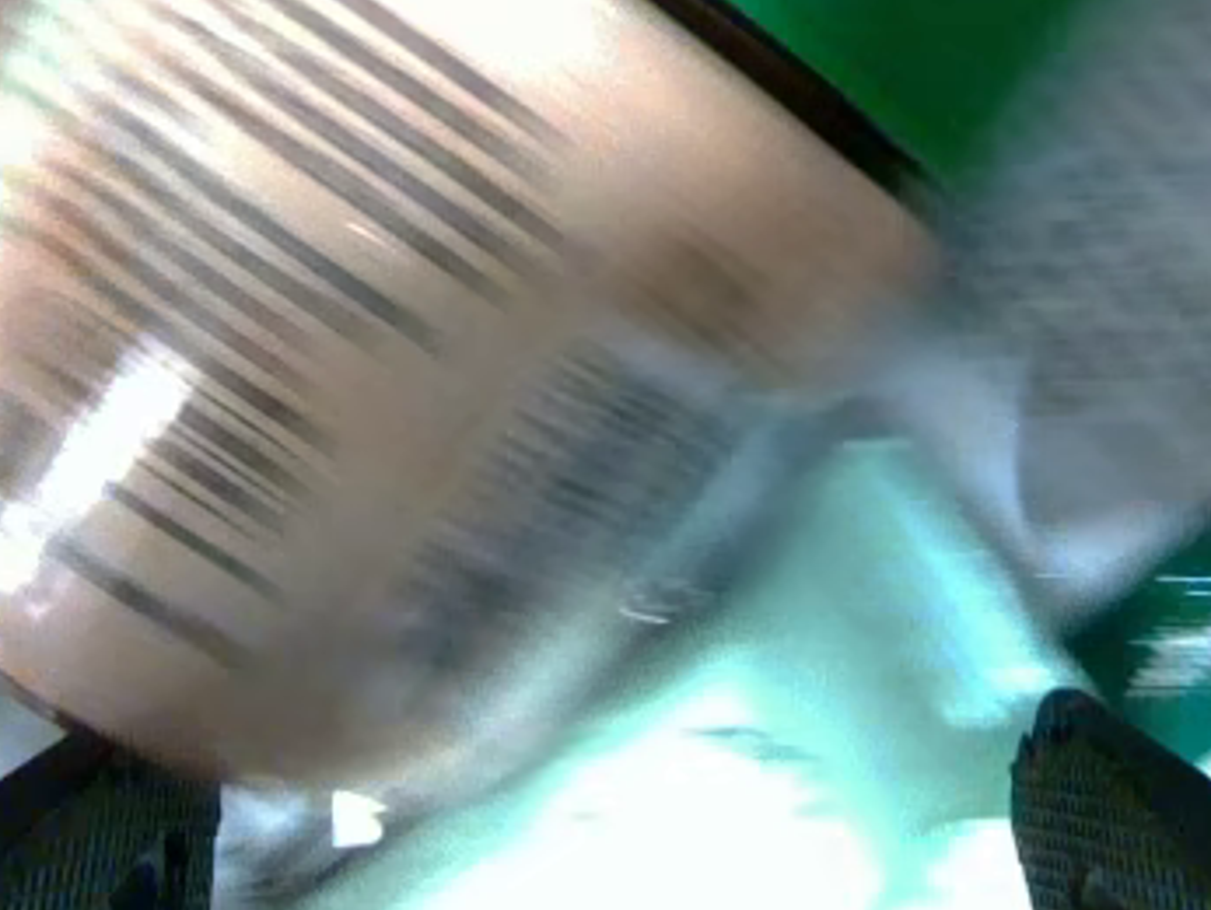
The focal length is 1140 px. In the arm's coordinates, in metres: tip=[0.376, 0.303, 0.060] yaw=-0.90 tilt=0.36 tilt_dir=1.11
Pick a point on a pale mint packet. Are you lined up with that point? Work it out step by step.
Pale mint packet: pixel (862, 663)
Where the gripper would land: (637, 693)
Error right in the image ~ 0.021 m
Error up in the image ~ 0.005 m
Image right, in the arm's axes = (cos(yaw), sin(yaw)) = (cos(-0.90), sin(-0.90)) = (0.622, -0.783)
Image up, in the arm's axes = (-sin(yaw), cos(yaw)) = (0.783, 0.622)
Move = error right * image right + error up * image up = 0.021 * (0.622, -0.783) + 0.005 * (0.783, 0.622) = (0.017, -0.013) m
New position = tip + move = (0.376, 0.303) + (0.017, -0.013) = (0.393, 0.290) m
Distance to move = sqrt(0.017**2 + (-0.013)**2) = 0.021 m
Lined up (within 0.02 m)? 0.021 >= 0.02, so no
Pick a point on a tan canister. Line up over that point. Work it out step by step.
Tan canister: pixel (306, 316)
Where the gripper would land: (637, 693)
Error right in the image ~ -0.016 m
Error up in the image ~ 0.039 m
Image right, in the arm's axes = (cos(yaw), sin(yaw)) = (cos(-0.90), sin(-0.90)) = (0.622, -0.783)
Image up, in the arm's axes = (-sin(yaw), cos(yaw)) = (0.783, 0.622)
Move = error right * image right + error up * image up = -0.016 * (0.622, -0.783) + 0.039 * (0.783, 0.622) = (0.021, 0.037) m
New position = tip + move = (0.376, 0.303) + (0.021, 0.037) = (0.397, 0.340) m
Distance to move = sqrt(0.021**2 + 0.037**2) = 0.043 m
Lined up to begin with (within 0.02 m)? 0.043 >= 0.02, so no
